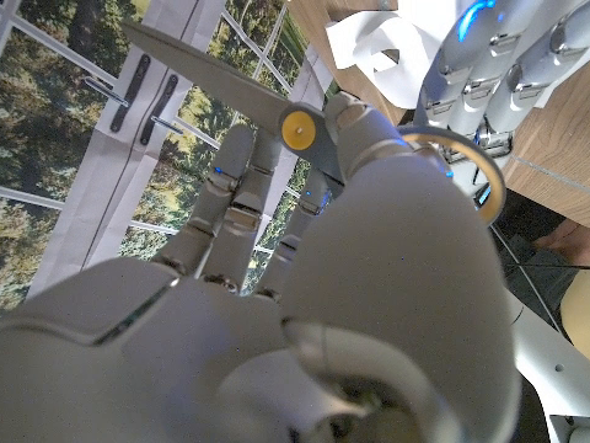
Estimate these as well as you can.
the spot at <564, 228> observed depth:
145.2cm
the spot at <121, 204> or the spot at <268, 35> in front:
the spot at <121, 204>
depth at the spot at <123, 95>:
44.8cm
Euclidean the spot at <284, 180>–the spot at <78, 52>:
50.9cm
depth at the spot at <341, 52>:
52.5cm
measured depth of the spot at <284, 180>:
81.4cm
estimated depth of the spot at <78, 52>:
39.6cm
